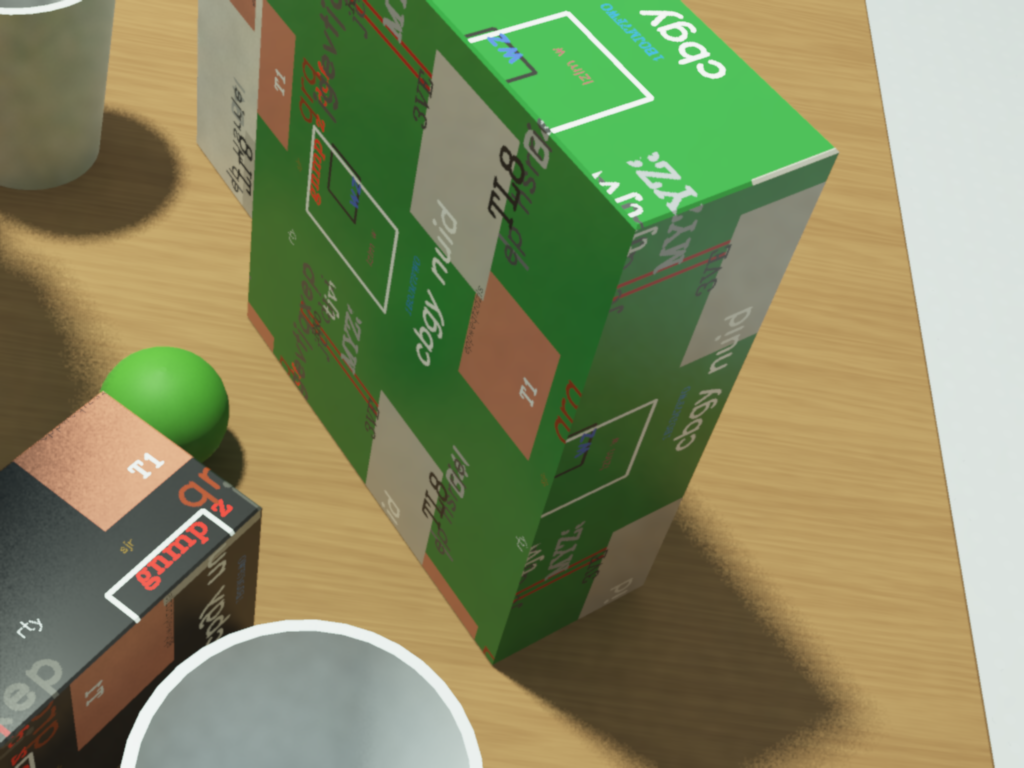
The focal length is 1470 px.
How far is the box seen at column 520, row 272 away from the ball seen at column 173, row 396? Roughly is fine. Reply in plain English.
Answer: It comes to 151 mm.
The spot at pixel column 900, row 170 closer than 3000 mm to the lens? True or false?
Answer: true
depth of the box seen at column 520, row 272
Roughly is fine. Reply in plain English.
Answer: That's 368 mm.
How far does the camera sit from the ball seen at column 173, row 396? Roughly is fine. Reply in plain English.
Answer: About 467 mm from the camera.
